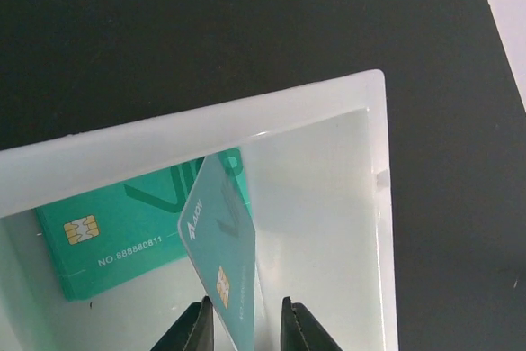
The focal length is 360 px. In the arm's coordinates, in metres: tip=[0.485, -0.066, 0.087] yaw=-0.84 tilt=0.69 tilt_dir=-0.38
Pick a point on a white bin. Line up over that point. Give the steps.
White bin: pixel (40, 337)
Going straight down, the gripper lands at: (231, 309)
Gap right in the picture ≈ -0.044 m
Gap up in the picture ≈ -0.024 m
Picture right, in the arm's axes = (cos(yaw), sin(yaw)) = (cos(-0.84), sin(-0.84)) = (0.667, -0.745)
Picture up, in the arm's axes = (-sin(yaw), cos(yaw)) = (0.745, 0.667)
Move = gap right × picture right + gap up × picture up = -0.044 × (0.667, -0.745) + (-0.024) × (0.745, 0.667) = (-0.047, 0.017) m
Goal = tip + move = (0.485, -0.066) + (-0.047, 0.017) = (0.438, -0.049) m
Distance to move = √((-0.047)² + 0.017²) = 0.050 m
Lined up before the move (within 0.02 m)? 0.050 ≥ 0.02, so no
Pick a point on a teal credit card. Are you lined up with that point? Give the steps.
Teal credit card: pixel (215, 222)
Going straight down, the gripper lands at: (231, 309)
Gap right in the picture ≈ 0.007 m, after correcting for the viewing angle (in raw pixels, the point is left of the landing spot)
Gap up in the picture ≈ 0.022 m
Picture right, in the arm's axes = (cos(yaw), sin(yaw)) = (cos(-0.84), sin(-0.84)) = (0.667, -0.745)
Picture up, in the arm's axes = (-sin(yaw), cos(yaw)) = (0.745, 0.667)
Move = gap right × picture right + gap up × picture up = 0.007 × (0.667, -0.745) + 0.022 × (0.745, 0.667) = (0.021, 0.009) m
Goal = tip + move = (0.485, -0.066) + (0.021, 0.009) = (0.506, -0.057) m
Distance to move = √(0.021² + 0.009²) = 0.023 m
Lined up (within 0.02 m)? 0.023 ≥ 0.02, so no
